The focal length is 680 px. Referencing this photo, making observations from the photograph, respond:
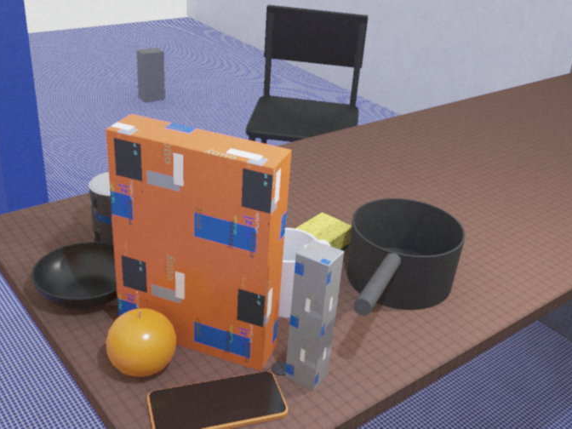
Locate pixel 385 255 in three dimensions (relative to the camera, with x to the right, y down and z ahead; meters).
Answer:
(0.140, 0.058, 0.950)

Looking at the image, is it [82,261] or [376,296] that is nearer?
[376,296]

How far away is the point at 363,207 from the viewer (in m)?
1.053

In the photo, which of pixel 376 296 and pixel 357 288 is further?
pixel 357 288

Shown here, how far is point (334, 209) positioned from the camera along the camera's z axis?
4.039 ft

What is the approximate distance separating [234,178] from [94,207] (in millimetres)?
370

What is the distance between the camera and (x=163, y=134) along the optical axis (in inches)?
30.22

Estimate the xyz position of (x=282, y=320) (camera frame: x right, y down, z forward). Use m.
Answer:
(-0.005, 0.148, 0.947)

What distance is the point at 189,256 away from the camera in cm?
81.3

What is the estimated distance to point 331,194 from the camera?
128.2 centimetres

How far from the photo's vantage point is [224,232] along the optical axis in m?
0.777

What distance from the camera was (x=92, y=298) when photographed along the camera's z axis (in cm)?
89.8

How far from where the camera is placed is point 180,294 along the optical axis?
847 mm

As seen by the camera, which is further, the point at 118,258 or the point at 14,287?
the point at 14,287

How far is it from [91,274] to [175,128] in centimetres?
32.9

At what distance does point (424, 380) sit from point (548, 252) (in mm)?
414

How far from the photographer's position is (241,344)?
848 millimetres

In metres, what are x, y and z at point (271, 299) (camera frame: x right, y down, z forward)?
(-0.018, 0.103, 0.823)

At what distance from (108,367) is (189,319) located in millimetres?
114

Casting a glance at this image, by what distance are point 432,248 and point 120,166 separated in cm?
53.9

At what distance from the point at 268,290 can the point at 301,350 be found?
84mm
